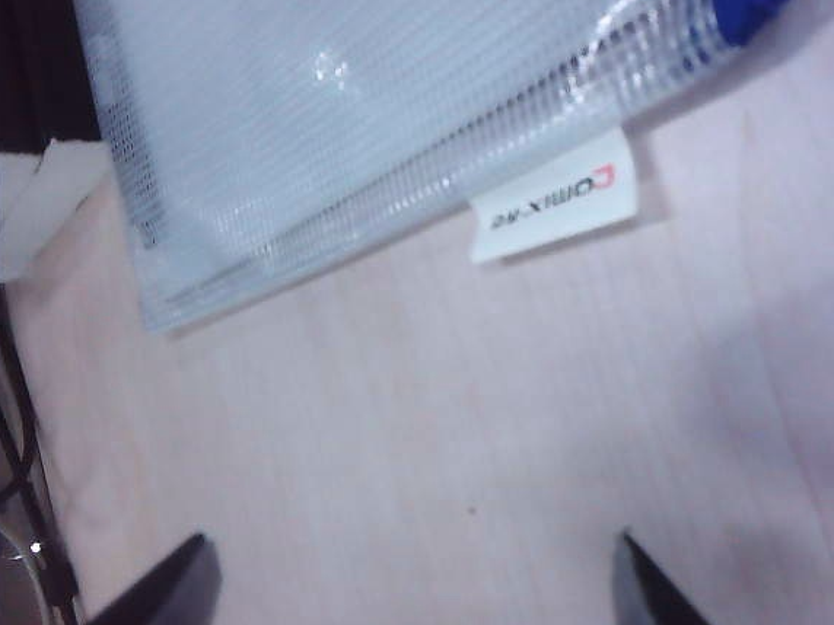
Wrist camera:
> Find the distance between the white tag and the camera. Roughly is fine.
13 centimetres, roughly.
